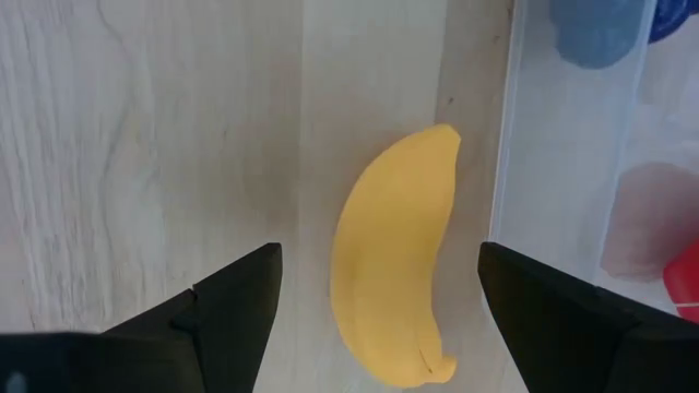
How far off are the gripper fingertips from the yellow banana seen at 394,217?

0.6 inches

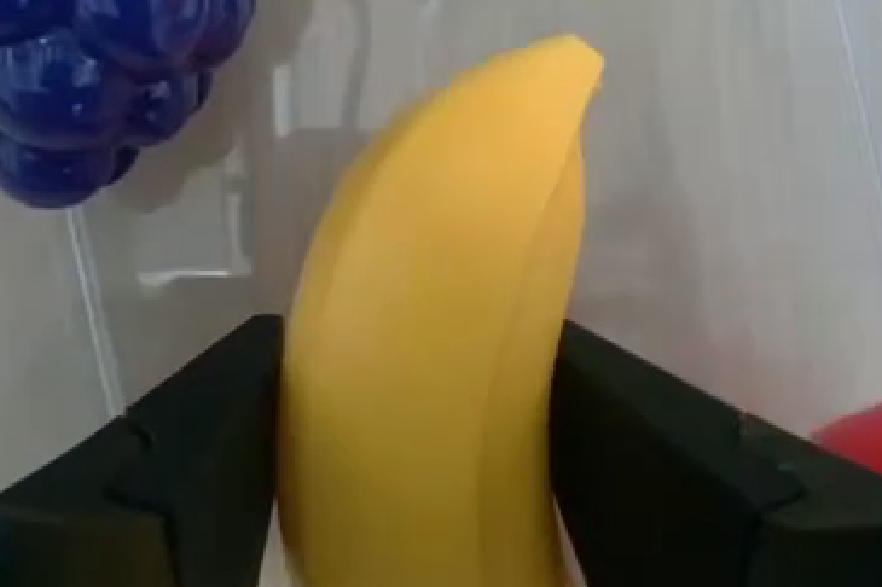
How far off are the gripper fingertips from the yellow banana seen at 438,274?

1.2 inches

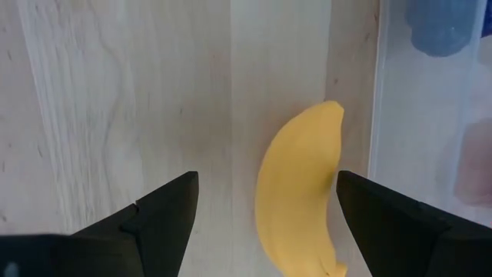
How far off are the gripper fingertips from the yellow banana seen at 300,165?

0.6 inches

